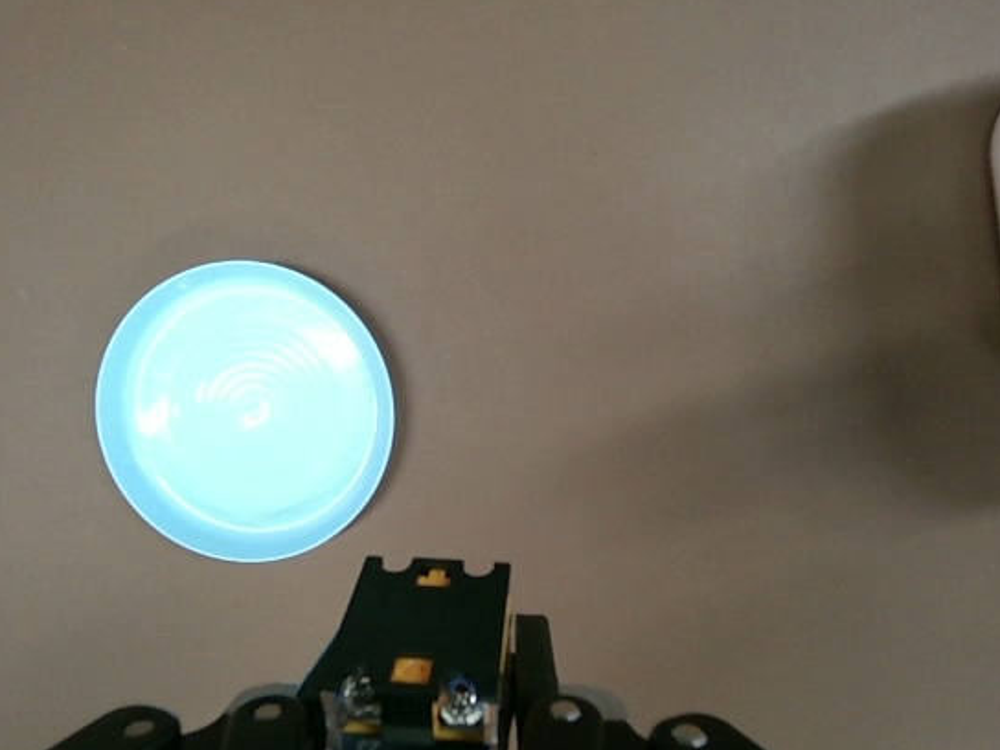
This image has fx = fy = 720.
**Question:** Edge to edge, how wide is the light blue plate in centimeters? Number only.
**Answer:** 18.4

